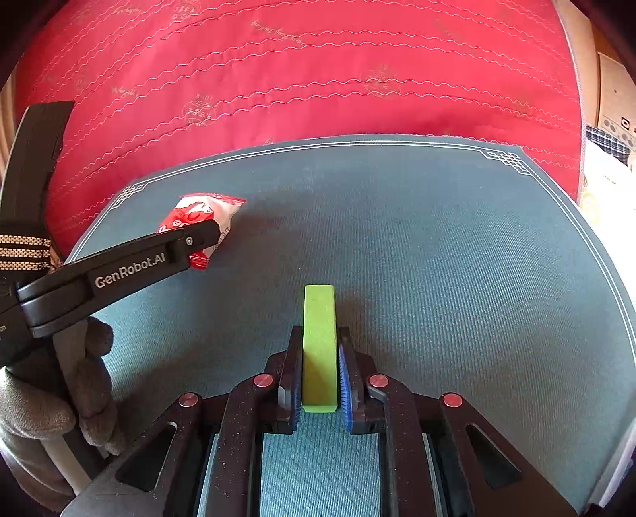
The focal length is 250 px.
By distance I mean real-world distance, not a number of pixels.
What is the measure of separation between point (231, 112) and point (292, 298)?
1.190 feet

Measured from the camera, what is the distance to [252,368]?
0.418 ft

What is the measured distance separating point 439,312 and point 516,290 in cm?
6.9

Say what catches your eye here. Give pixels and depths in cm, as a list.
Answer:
- green block [318,325]: 10.7 cm

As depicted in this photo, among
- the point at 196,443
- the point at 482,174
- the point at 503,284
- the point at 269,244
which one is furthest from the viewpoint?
the point at 482,174

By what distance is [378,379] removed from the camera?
0.253 feet

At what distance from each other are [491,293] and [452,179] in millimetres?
149

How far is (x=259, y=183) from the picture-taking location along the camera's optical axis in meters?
0.26

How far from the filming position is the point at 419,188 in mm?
220

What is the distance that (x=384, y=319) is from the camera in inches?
5.42

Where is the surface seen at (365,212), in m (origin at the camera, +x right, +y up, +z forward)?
(0.041, 0.049, 0.203)

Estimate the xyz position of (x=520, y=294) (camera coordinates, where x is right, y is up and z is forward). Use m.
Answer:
(0.143, -0.018, 0.130)

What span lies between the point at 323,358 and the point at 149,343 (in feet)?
0.45

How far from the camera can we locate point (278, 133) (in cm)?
36.0

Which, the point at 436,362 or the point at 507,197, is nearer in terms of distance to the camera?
the point at 436,362

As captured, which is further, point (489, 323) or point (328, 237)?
point (328, 237)

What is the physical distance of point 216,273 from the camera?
7.09 inches

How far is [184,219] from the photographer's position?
164 millimetres
